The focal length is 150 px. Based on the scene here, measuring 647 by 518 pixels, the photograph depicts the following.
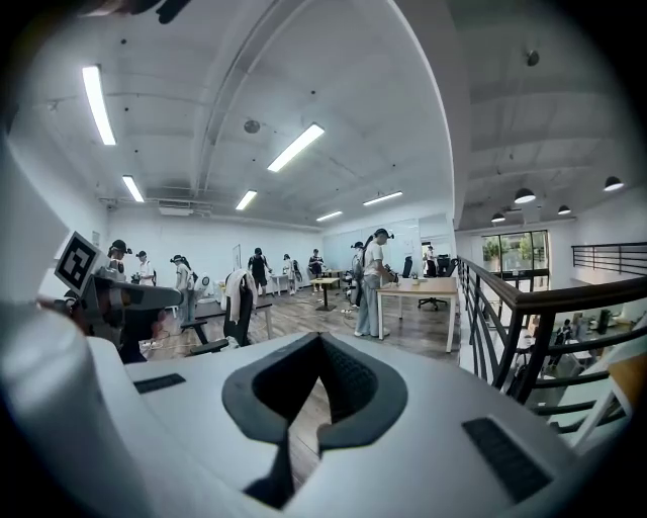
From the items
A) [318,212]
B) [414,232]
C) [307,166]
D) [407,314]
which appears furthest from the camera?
[318,212]

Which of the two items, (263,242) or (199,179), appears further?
(263,242)

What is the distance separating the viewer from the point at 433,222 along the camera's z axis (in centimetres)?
429.8

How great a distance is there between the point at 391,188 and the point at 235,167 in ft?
16.138

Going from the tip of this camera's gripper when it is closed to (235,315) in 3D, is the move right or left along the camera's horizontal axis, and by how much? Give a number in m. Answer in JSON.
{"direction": "left", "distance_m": 0.682}

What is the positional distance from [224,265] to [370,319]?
15.479 feet

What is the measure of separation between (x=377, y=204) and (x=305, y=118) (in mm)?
4330

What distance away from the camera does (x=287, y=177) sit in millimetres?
4115

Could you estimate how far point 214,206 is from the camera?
4180 millimetres

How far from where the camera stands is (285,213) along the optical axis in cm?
586.9

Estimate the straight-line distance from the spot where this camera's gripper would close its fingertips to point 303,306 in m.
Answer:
4.178

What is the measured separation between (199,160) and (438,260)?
7358 mm

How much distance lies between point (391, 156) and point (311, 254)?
4939 mm

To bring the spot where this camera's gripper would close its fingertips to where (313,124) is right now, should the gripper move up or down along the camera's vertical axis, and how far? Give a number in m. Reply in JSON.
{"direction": "up", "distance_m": 1.651}

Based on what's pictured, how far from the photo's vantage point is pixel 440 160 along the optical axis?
10.099 feet

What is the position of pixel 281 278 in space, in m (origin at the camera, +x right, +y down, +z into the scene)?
(-1.624, 0.860, 5.859)

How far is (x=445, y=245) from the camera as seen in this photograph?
4295 millimetres

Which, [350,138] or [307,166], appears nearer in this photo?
[350,138]

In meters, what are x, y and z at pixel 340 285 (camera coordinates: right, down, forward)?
(0.753, 1.250, 6.491)

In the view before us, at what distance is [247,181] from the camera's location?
3.941m

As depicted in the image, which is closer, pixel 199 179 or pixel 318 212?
pixel 199 179

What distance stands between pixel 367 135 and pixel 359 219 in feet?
11.297

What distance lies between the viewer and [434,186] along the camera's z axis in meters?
4.064

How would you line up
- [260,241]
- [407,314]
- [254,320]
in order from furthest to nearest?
[260,241]
[254,320]
[407,314]

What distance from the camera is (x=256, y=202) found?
5143 mm

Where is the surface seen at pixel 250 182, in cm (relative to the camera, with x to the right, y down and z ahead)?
(-214.7, -220.3, 401.0)

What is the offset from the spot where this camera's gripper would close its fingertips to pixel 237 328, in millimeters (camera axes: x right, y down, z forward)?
(-689, 527, 972)
